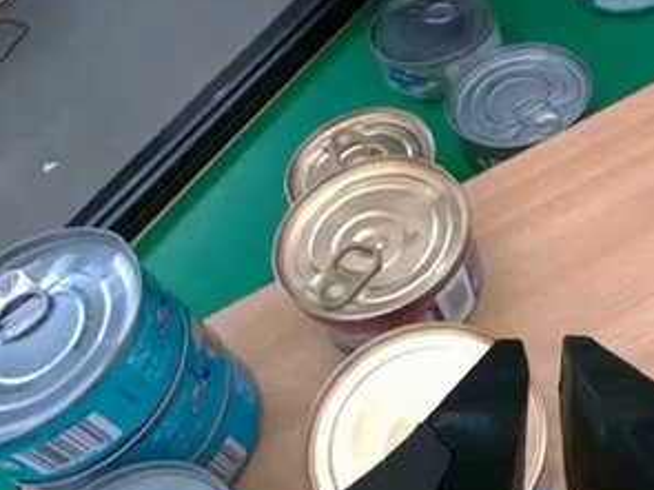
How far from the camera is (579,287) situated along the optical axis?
0.979ft

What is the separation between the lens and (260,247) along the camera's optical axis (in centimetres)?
44.7

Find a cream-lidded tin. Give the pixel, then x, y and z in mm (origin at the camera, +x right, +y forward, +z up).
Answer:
(373,413), at (17, 253, -59)

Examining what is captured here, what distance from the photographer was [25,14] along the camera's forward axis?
2575 millimetres

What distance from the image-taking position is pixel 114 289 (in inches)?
10.19

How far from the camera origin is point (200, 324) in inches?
11.29

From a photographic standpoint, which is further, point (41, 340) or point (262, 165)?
point (262, 165)

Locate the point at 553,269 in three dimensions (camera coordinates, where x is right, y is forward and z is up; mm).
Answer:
(101, 309, -11)

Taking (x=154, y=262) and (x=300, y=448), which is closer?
(x=300, y=448)

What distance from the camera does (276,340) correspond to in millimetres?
341

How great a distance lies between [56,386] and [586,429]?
0.200 metres

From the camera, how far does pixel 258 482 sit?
30.1 cm

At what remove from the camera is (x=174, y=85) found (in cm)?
202.7

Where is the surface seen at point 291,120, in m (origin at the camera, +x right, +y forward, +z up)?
(-0.022, 0.511, 0.086)

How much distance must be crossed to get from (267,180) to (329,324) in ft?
0.697

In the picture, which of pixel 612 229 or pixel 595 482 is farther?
pixel 612 229

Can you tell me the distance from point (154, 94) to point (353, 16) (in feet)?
5.107

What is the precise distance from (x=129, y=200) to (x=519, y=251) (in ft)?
0.900
